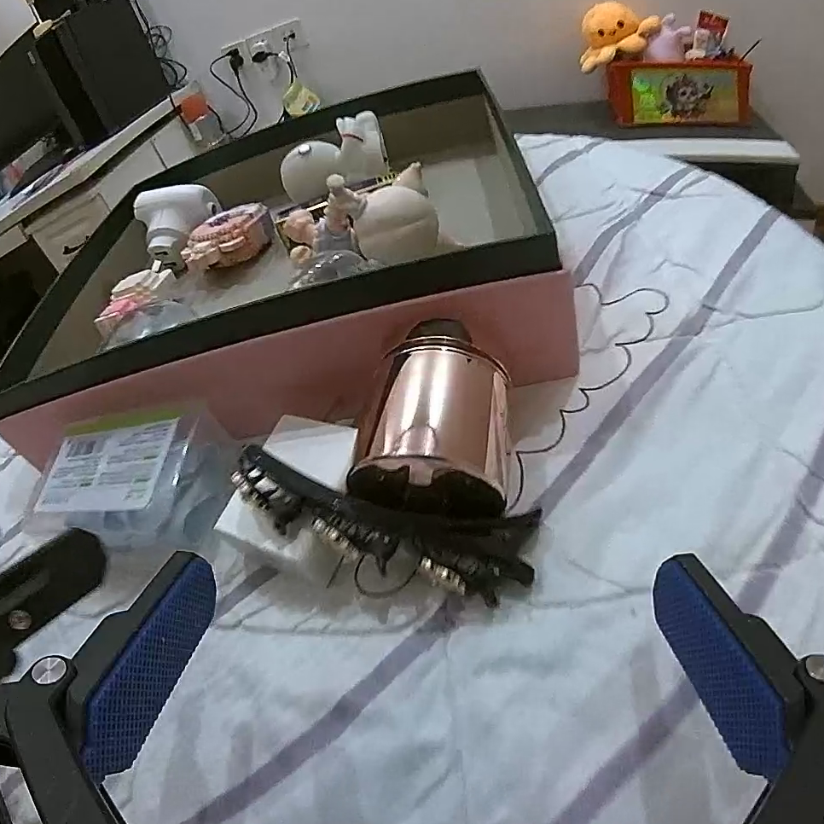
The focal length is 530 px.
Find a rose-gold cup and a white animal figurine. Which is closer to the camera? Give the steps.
Rose-gold cup: at (433, 423), depth ≈ 14.2 cm
White animal figurine: at (396, 219), depth ≈ 22.2 cm
Depths: 14.2 < 22.2
Closer to the camera: rose-gold cup
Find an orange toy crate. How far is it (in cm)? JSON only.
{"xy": [699, 92], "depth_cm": 88.8}
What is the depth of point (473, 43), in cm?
107.6
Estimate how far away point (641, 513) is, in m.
0.14
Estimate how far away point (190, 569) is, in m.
0.10
